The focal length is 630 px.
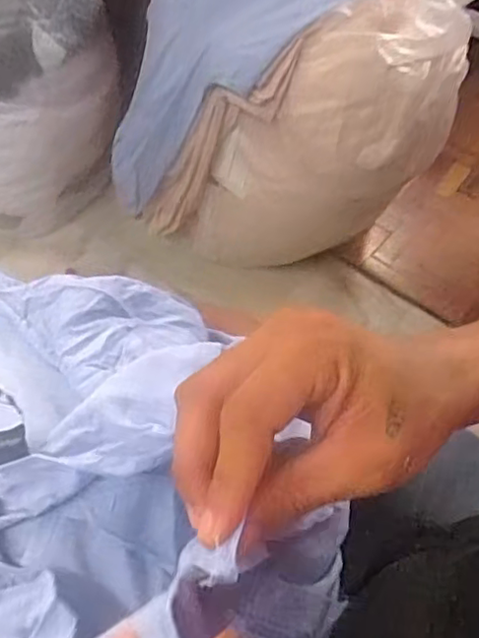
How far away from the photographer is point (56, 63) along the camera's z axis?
3.430 feet

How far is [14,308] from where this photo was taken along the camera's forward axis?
48.9 cm

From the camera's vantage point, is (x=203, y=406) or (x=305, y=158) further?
(x=305, y=158)

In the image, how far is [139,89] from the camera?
1.058 m

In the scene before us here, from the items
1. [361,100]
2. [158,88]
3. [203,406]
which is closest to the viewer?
[203,406]

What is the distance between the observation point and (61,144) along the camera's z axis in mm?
1145

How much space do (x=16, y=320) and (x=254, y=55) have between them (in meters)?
0.648

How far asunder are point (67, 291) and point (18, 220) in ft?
2.740

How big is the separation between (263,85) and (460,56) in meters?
0.320

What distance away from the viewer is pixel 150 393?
0.435 m

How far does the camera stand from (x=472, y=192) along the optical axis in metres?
1.508

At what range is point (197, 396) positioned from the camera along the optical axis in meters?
0.246

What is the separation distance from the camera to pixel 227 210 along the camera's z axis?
1.175 metres

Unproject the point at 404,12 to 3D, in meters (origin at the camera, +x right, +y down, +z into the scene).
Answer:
(0.232, -0.436, 0.938)

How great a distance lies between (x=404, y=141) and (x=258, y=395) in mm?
858

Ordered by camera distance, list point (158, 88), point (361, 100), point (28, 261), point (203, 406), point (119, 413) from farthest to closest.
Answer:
point (28, 261)
point (158, 88)
point (361, 100)
point (119, 413)
point (203, 406)

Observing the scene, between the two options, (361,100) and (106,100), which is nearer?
(361,100)

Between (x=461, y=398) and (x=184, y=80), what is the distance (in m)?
0.870

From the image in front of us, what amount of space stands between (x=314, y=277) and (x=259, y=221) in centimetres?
19.6

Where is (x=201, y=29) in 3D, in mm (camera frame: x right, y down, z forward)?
(-60, -436, 972)

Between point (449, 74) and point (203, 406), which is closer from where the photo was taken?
point (203, 406)

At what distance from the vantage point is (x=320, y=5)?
96.7 centimetres

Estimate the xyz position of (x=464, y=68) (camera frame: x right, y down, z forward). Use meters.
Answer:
(0.354, -0.396, 1.047)
